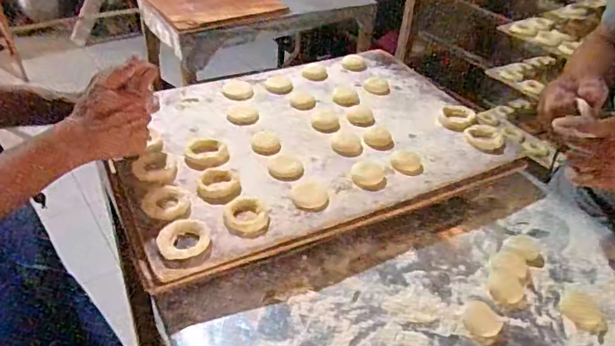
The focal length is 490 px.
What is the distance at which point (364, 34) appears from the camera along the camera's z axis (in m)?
1.925

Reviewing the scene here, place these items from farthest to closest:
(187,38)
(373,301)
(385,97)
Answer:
(187,38)
(385,97)
(373,301)

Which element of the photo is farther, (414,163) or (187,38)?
(187,38)

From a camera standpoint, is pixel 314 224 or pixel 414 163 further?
pixel 414 163

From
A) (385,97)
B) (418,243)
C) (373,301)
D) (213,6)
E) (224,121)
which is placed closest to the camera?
(373,301)

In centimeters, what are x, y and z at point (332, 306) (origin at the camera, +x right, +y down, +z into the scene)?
(2.9, 16.0, 58.9)

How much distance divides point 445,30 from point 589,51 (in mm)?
1088

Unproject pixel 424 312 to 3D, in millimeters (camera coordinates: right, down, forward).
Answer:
(140, 167, 588)

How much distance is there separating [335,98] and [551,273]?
0.428 m

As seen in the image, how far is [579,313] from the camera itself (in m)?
0.601

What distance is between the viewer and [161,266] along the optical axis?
556 mm

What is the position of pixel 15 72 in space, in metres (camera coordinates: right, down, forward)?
(-1.464, -0.508, 2.470)

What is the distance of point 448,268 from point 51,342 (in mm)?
544

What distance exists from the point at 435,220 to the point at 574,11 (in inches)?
48.95

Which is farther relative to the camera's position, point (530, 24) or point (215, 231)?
point (530, 24)

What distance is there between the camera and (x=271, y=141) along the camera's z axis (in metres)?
0.748

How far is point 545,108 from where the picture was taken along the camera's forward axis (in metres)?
0.637

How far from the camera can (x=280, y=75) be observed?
910 millimetres

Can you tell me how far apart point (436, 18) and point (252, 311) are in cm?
158.0

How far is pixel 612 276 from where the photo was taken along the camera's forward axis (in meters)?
0.646

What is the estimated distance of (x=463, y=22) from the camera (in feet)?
5.968

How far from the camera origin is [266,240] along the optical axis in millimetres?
607

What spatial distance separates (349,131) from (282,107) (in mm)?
127
